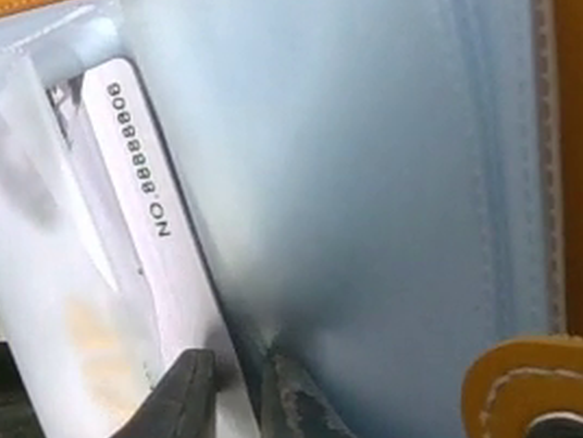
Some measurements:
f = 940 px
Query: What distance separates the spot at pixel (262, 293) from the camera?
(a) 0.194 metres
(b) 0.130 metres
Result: (b) 0.130 metres
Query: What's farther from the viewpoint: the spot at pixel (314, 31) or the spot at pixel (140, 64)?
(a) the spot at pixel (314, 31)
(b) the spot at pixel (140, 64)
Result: (b) the spot at pixel (140, 64)
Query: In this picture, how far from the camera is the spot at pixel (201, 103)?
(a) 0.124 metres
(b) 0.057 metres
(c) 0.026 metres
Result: (a) 0.124 metres
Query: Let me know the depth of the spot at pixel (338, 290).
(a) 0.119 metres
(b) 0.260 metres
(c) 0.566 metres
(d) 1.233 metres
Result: (a) 0.119 metres
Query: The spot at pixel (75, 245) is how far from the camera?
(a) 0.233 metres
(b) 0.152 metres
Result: (b) 0.152 metres
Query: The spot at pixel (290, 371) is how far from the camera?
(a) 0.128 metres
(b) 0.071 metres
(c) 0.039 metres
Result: (a) 0.128 metres
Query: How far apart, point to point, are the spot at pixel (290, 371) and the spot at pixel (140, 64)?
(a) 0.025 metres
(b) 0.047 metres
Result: (b) 0.047 metres
